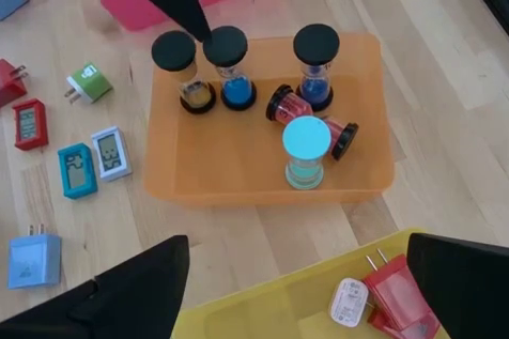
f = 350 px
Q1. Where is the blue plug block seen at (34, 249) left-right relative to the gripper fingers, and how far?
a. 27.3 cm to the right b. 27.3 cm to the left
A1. b

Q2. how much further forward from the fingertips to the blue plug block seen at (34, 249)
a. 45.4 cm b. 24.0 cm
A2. b

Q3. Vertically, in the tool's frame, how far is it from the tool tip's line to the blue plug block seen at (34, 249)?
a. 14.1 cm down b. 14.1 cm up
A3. a

